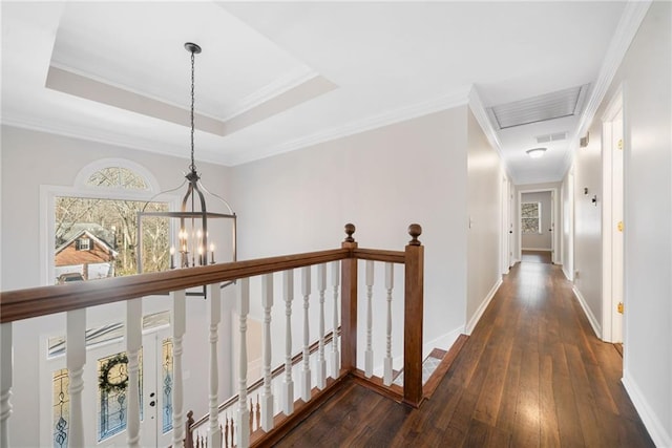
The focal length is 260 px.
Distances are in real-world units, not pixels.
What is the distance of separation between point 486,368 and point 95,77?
4.53 meters

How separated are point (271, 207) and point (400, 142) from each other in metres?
2.47

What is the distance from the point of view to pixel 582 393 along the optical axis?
67.2 inches

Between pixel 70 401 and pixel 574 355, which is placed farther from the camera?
pixel 574 355

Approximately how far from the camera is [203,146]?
14.0 feet

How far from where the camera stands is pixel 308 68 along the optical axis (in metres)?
2.64

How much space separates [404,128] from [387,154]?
331 millimetres

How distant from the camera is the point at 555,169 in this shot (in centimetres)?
620

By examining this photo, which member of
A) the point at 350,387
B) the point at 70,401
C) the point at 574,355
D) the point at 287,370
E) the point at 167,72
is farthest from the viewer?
the point at 167,72

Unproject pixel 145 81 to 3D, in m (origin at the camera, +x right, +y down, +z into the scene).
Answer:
(-2.08, -1.56, 2.87)

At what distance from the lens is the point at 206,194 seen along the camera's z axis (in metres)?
4.82

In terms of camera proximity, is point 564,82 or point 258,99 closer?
point 564,82

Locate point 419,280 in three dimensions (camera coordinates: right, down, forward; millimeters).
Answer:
(496, 337, 1564)

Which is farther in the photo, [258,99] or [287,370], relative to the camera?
[258,99]

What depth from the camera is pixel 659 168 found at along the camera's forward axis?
135 cm

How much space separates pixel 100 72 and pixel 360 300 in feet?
12.2

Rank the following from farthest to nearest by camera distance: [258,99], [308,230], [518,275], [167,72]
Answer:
[518,275]
[308,230]
[258,99]
[167,72]

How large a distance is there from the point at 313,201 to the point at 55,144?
3.28 meters

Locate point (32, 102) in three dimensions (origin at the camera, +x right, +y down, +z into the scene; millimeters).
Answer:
(-3117, -1249, 2697)

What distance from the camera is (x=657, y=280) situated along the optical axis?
53.7 inches

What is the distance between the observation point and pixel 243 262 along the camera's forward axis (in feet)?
3.78

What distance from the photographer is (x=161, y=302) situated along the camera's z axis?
4.09 meters

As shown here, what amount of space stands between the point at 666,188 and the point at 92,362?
18.4 ft
